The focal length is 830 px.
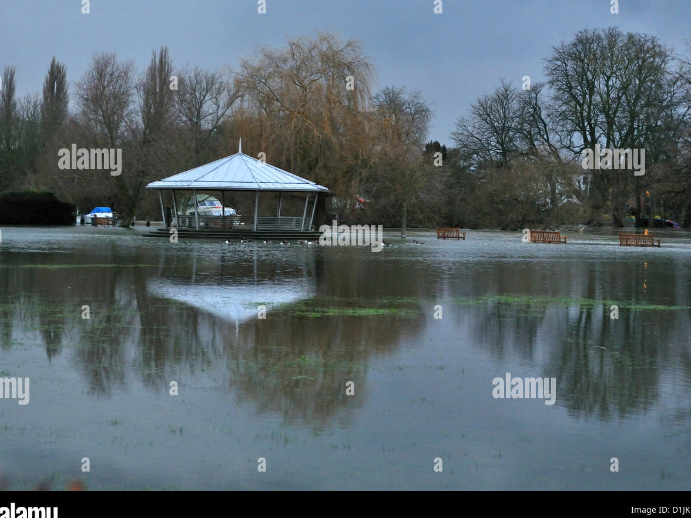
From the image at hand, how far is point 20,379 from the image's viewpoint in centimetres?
861

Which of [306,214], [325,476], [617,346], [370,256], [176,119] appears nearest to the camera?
[325,476]

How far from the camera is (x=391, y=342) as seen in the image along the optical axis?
11450 millimetres

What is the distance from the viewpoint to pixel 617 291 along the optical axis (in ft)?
61.6

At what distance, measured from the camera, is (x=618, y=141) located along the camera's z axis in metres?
66.4

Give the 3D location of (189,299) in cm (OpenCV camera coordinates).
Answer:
(-297, 77, 1584)

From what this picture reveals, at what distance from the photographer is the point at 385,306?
603 inches

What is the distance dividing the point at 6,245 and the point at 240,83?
18513 mm

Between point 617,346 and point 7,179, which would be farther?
point 7,179

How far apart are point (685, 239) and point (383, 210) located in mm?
22252

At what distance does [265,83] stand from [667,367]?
132ft

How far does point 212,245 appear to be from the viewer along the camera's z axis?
37293mm

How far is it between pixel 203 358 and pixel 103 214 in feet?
205

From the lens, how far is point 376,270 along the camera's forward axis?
24.1 m

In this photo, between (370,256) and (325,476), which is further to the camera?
(370,256)

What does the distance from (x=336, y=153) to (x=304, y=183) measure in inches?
197

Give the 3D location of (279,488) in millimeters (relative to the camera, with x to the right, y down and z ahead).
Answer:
(-435, 1525, 5517)

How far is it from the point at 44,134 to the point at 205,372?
69801mm

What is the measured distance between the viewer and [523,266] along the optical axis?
27.0 meters

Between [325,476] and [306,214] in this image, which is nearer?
[325,476]

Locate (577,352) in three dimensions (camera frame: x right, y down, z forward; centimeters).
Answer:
(304, 122, 1086)

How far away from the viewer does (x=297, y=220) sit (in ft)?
147

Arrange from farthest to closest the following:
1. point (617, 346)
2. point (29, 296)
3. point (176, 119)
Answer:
point (176, 119), point (29, 296), point (617, 346)
